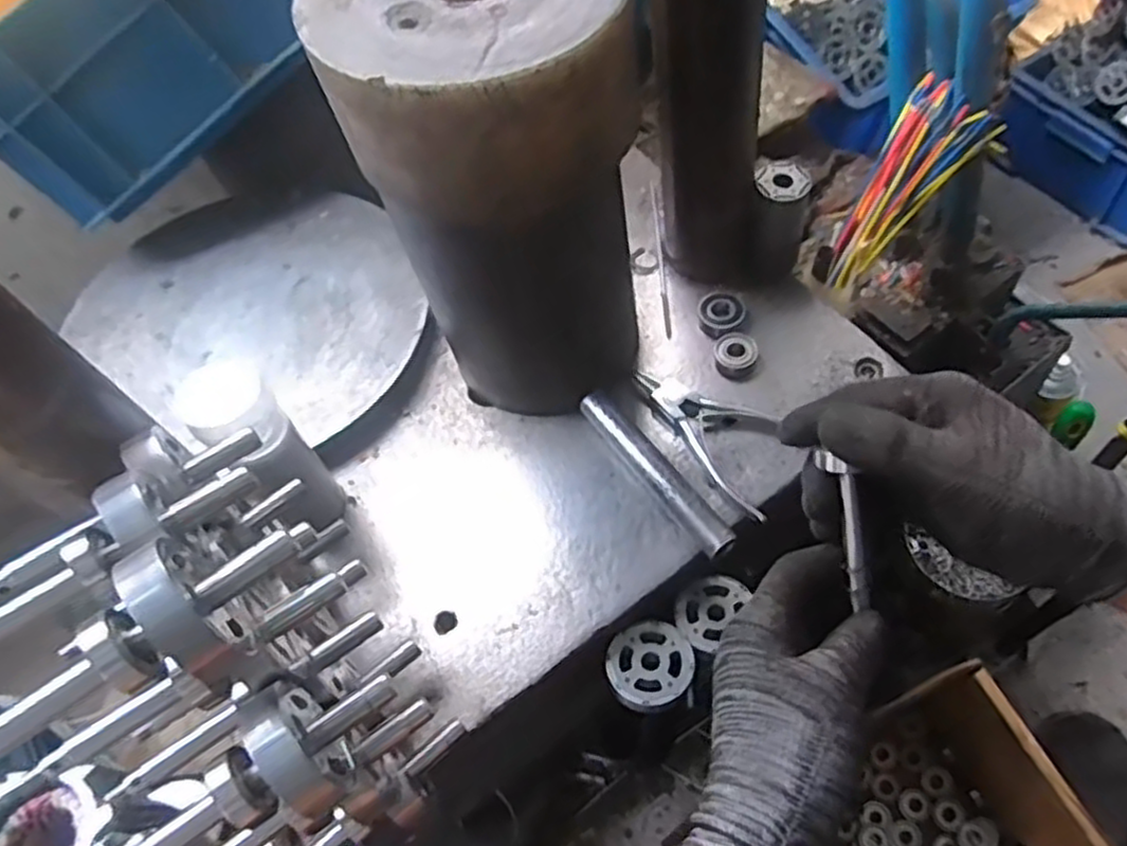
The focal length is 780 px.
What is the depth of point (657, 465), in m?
0.488
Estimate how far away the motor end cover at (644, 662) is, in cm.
46.6
